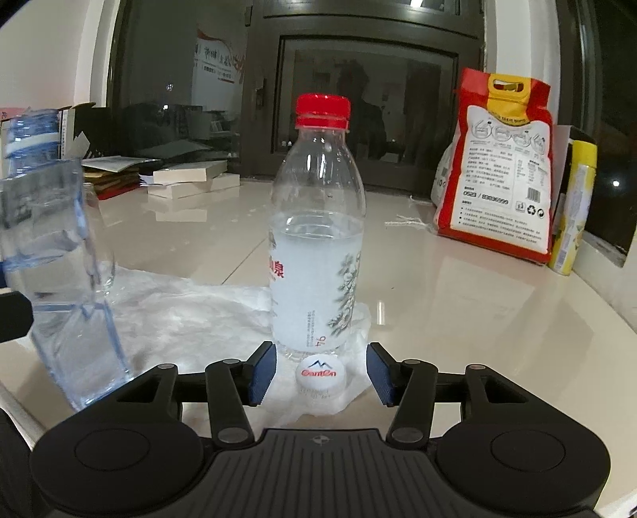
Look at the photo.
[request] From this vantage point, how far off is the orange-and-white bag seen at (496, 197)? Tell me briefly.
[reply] Looks like 17.1 inches.
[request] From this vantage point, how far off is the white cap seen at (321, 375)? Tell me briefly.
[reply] Looks like 6.9 inches.
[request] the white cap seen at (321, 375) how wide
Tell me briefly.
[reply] 1.2 inches
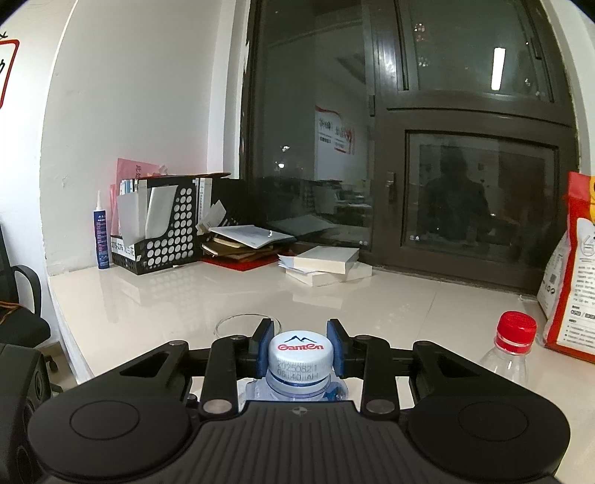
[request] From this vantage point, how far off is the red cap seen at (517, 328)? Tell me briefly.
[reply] Looks like 5.6 inches.
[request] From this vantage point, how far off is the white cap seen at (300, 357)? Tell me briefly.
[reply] Looks like 3.9 inches.
